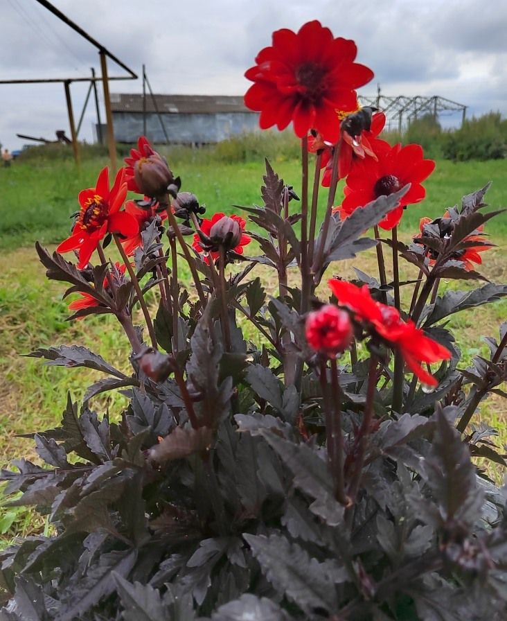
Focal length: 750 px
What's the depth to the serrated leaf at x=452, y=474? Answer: 47.7cm.
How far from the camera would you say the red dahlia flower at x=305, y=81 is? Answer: 48.7cm.
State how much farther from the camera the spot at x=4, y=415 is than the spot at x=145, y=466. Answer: 11.2cm.
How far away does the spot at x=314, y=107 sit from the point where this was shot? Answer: 48.7cm.
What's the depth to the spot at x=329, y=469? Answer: 48.3cm.
